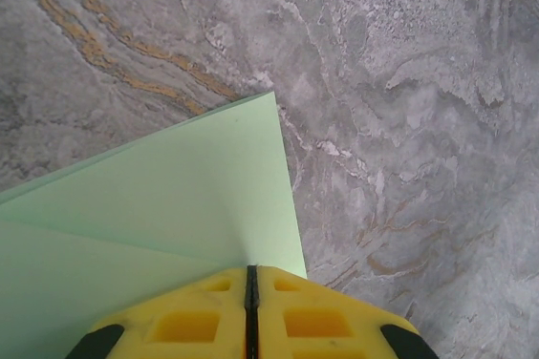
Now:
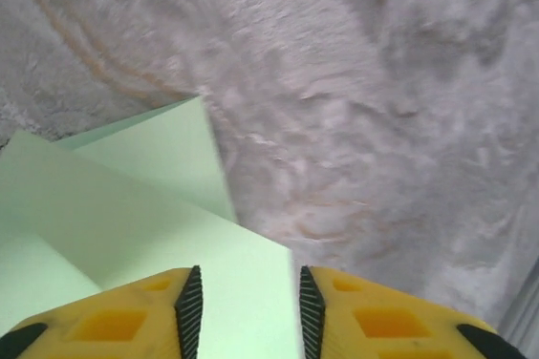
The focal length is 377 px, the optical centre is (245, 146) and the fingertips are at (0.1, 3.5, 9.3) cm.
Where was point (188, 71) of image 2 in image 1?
[241, 49]
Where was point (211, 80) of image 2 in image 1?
[273, 64]
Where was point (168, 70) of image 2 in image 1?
[211, 47]
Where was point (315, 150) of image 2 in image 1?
[396, 159]
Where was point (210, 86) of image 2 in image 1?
[271, 73]
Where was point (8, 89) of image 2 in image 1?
out of view
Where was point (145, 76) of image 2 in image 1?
[175, 59]
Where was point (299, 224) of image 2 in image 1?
[371, 259]
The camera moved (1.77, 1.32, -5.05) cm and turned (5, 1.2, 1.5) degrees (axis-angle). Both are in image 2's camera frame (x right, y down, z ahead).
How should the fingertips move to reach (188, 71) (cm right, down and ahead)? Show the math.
Same point in image 1: (241, 49)
Lens distortion: small
Corrected for the turn = (241, 49) rotated by (-5, -1.2, -1.5) degrees = (231, 84)
Shift in x = 231 - 188 = 43 px
Pixels from centre = 231 - 245 = -14 px
Depth = (focal length * move right - pixels from centre * move ahead) / shift = (377 * 1.77 - (-14) * (-5.05)) / 43 = (667.29 - 70.7) / 43 = 596.59 / 43 = 13.9 cm
Right of the camera = (x - centre x) * depth / focal length = (188 - 245) * 13.9 / 377 = -2.1 cm
Down from the camera = (y - centre y) * depth / focal length = (71 - 146) * 13.9 / 377 = -2.8 cm
Offset = (right, down, depth) - fingertips = (-2.1, -2.8, 13.9) - (0.1, 3.5, 9.3) = (-2.2, -6.3, 4.6) cm
Would the fingertips close on that exact spot? no
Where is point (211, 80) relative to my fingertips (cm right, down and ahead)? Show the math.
Same point in image 1: (273, 64)
Lens distortion: small
Corrected for the turn = (273, 64) rotated by (-5, -1.2, -1.5) degrees = (263, 97)
Shift in x = 263 - 211 = 52 px
Pixels from centre = 263 - 245 = 18 px
Depth = (focal length * move right - pixels from centre * move ahead) / shift = (377 * 1.77 - 18 * (-5.05)) / 52 = (667.29 - (-90.9)) / 52 = 758.19 / 52 = 14.6 cm
Right of the camera = (x - centre x) * depth / focal length = (211 - 245) * 14.6 / 377 = -1.3 cm
Down from the camera = (y - centre y) * depth / focal length = (80 - 146) * 14.6 / 377 = -2.6 cm
Offset = (right, down, depth) - fingertips = (-1.3, -2.6, 14.6) - (0.1, 3.5, 9.3) = (-1.4, -6.1, 5.3) cm
Would the fingertips close on that exact spot? no
